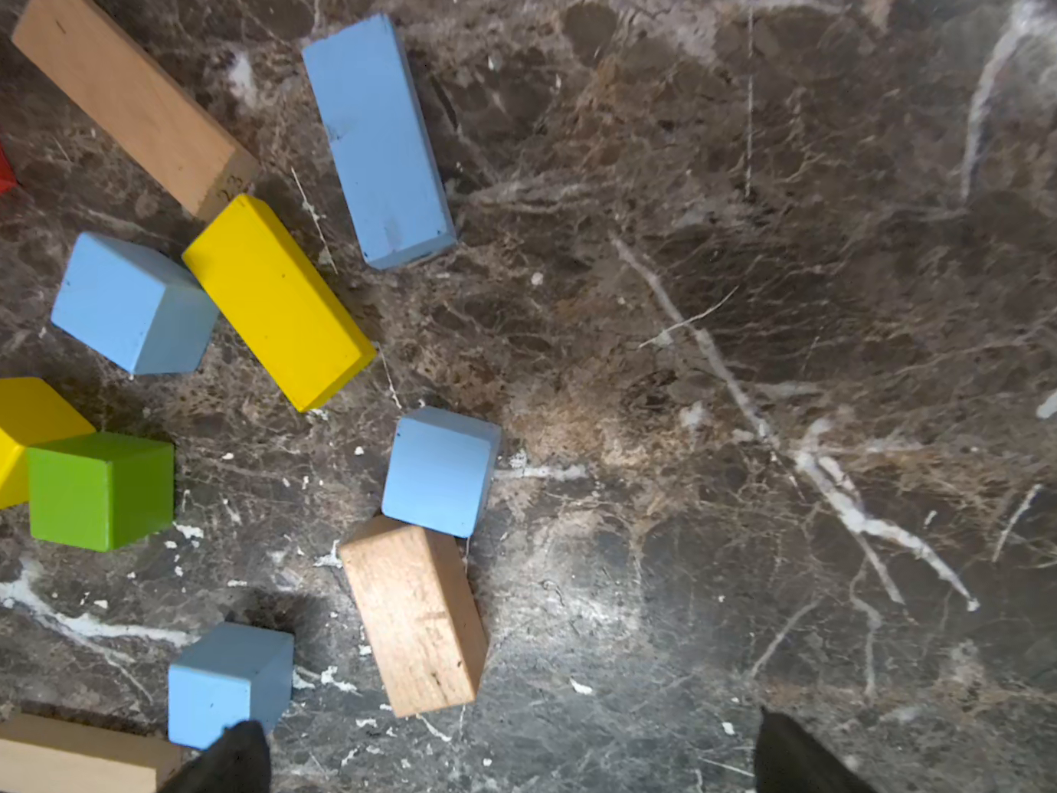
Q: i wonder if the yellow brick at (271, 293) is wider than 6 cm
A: No
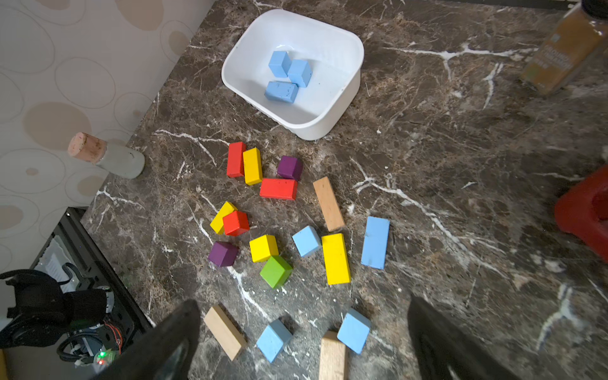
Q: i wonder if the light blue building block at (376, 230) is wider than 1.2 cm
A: Yes
